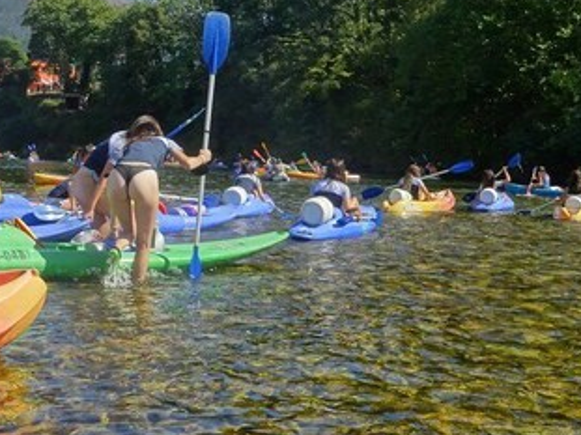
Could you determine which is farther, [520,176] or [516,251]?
[520,176]

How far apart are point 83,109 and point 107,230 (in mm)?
68709

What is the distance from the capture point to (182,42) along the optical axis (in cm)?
6864

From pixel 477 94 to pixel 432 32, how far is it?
3795 mm

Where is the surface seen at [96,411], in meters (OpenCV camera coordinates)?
(-1.21, 1.20, 6.20)

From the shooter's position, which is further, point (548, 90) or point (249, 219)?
point (548, 90)

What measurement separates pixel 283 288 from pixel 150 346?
3.47m

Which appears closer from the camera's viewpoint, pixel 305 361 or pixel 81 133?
pixel 305 361

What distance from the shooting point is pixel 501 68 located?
41821mm

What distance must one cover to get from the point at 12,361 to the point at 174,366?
123 cm

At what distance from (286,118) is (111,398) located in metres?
50.5

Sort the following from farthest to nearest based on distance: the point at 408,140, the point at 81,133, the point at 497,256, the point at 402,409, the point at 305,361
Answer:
the point at 81,133, the point at 408,140, the point at 497,256, the point at 305,361, the point at 402,409

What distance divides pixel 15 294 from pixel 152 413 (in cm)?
186

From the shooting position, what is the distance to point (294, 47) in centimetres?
5685

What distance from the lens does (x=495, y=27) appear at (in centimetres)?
4122

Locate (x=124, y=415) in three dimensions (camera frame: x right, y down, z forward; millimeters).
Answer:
(-1027, 1208, 6140)

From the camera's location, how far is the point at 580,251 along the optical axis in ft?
50.7

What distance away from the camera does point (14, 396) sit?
6.50m

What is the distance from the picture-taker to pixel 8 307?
24.1 ft

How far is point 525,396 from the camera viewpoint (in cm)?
678

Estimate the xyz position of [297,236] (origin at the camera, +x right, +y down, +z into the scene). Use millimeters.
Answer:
(120, 281, 15742)

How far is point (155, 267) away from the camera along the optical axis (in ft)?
39.1

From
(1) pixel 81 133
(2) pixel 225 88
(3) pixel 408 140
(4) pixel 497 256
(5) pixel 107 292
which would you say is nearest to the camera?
(5) pixel 107 292
